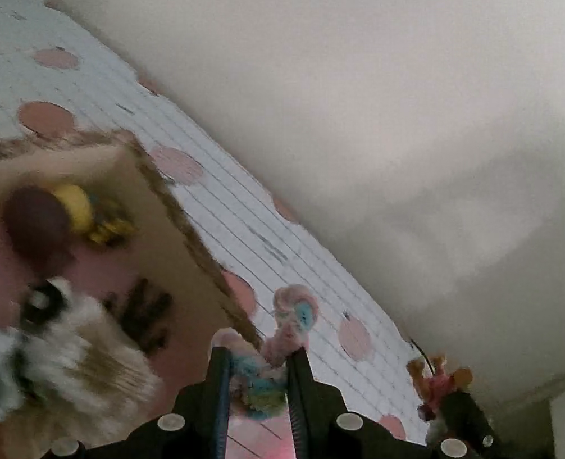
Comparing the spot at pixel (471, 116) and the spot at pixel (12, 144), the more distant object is the spot at pixel (471, 116).
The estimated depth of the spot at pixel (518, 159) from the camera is 41.1 cm.
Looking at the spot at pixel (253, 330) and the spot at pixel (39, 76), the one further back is the spot at pixel (39, 76).
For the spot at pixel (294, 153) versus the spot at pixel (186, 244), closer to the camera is the spot at pixel (186, 244).
